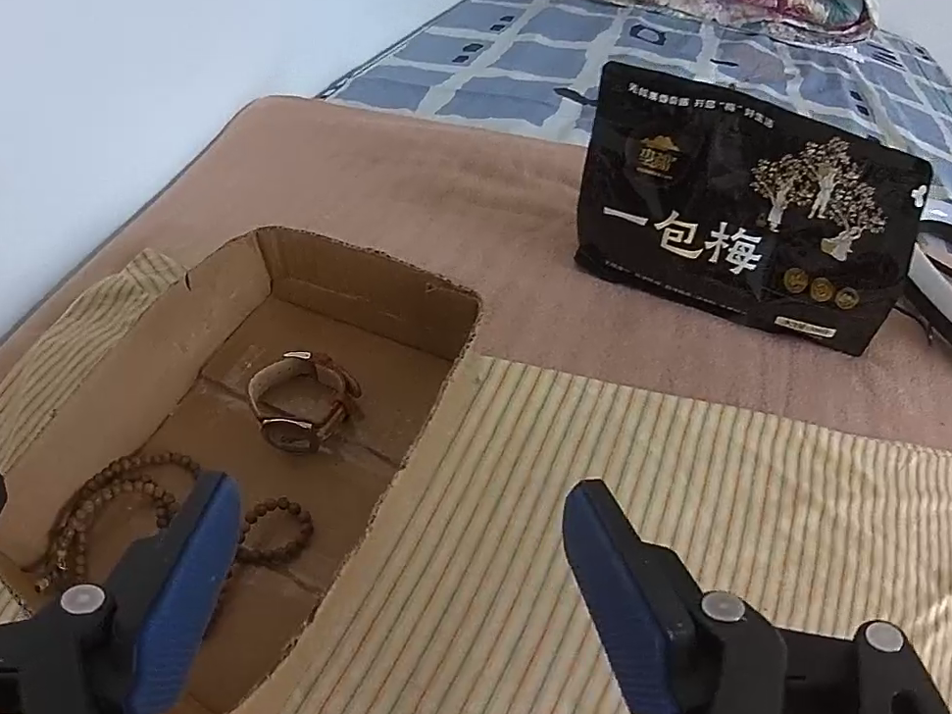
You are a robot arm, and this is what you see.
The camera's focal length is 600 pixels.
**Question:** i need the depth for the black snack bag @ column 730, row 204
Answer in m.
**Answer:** Estimated at 0.339 meters.

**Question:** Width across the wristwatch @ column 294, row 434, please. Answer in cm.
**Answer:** Best guess: 5.6 centimeters.

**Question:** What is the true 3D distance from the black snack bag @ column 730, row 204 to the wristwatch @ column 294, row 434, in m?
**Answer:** ~0.302 meters

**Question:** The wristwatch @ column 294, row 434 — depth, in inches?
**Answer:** The wristwatch @ column 294, row 434 sits about 12.3 inches away.

